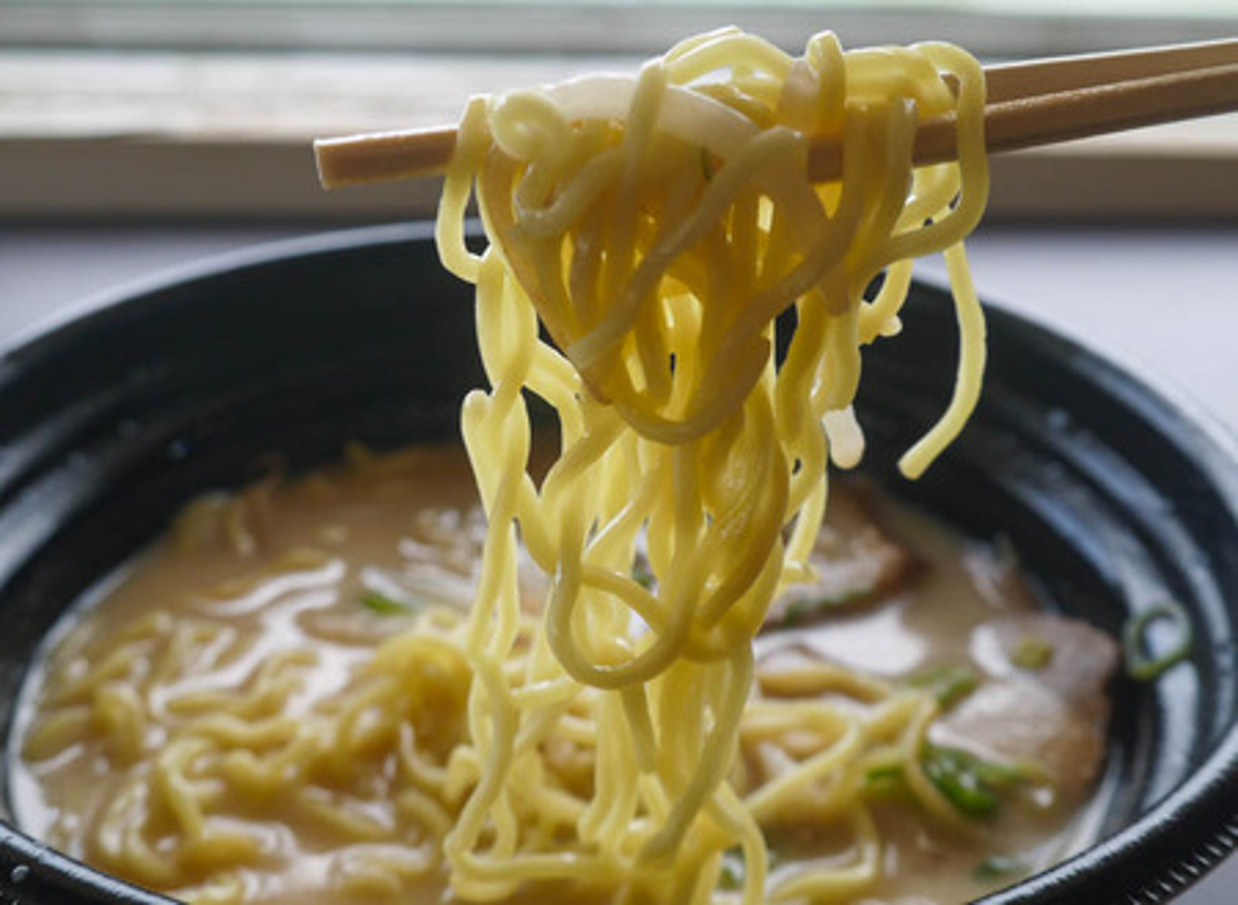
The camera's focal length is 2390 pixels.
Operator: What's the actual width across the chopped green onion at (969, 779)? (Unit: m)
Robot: 0.008 metres
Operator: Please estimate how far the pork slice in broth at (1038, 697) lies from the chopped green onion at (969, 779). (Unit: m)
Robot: 0.024 metres
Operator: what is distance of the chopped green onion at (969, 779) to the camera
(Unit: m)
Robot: 0.367 metres
